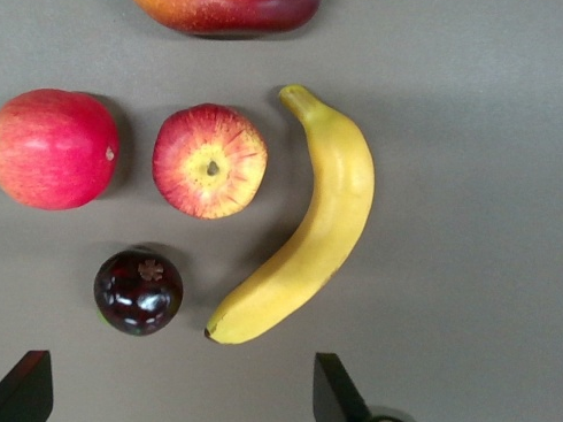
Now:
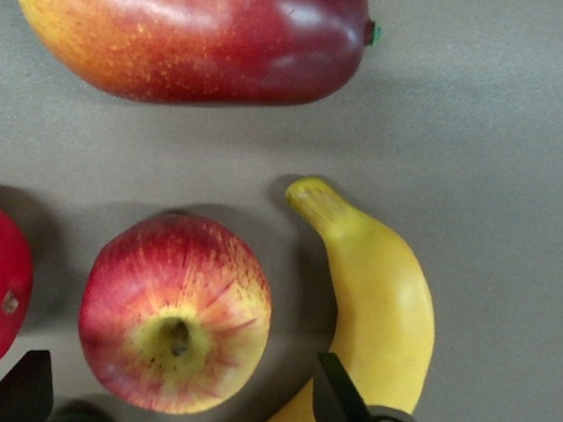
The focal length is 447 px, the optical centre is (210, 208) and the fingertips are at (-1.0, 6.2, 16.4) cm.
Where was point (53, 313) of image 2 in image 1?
[123, 185]
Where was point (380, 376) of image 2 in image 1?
[338, 208]
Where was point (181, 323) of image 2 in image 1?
[212, 161]
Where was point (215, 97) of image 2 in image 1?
[233, 24]
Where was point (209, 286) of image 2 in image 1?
[229, 131]
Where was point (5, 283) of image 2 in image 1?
[107, 141]
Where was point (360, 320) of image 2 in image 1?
[325, 172]
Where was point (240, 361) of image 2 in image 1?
[248, 177]
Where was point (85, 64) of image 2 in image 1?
[158, 6]
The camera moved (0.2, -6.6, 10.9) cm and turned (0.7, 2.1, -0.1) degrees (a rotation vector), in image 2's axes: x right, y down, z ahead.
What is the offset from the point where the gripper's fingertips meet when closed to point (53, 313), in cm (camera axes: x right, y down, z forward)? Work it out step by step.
In image 1: (123, 185)
Lens distortion: small
With the camera's turn undone = (123, 185) rotated by (-0.7, -2.1, 0.1) degrees = (106, 190)
Disparity in y = 190 - 313 = -123 px
Pixels from centre = 190 - 208 = -18 px
Depth = (focal length * move down - pixels from centre * move ahead) / disparity = (447 * (-6.6) - (-18) * 10.9) / (-123) = (-2950.2 - (-196.2)) / (-123) = -2754 / (-123) = 22.4 cm
Right of the camera = (x - centre x) * depth / focal length = (53 - 210) * 22.4 / 447 = -7.9 cm
Down from the camera = (y - centre y) * depth / focal length = (313 - 208) * 22.4 / 447 = 5.3 cm
From the fingertips = (right, down, depth) - fingertips = (-7.9, 5.3, 22.4) - (-1.0, 6.2, 16.4) = (-6.9, -0.9, 6.0) cm
If I closed now, would that point be between the fingertips? no
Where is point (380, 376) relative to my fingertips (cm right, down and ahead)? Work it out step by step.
In image 1: (338, 208)
Lens distortion: small
With the camera's turn undone = (338, 208) rotated by (-0.7, -2.1, 0.1) degrees = (320, 214)
Disparity in y = 214 - 376 = -162 px
Pixels from centre = 214 - 208 = 6 px
Depth = (focal length * move down - pixels from centre * move ahead) / disparity = (447 * (-6.6) - 6 * 10.9) / (-162) = (-2950.2 - 65.4) / (-162) = -3015.6 / (-162) = 18.6 cm
Right of the camera ≈ 7.2 cm
Down from the camera ≈ 7.1 cm
From the fingertips = (right, down, depth) - fingertips = (7.2, 7.1, 18.6) - (-1.0, 6.2, 16.4) = (8.2, 0.9, 2.2) cm
If I closed now, would that point be between the fingertips? no
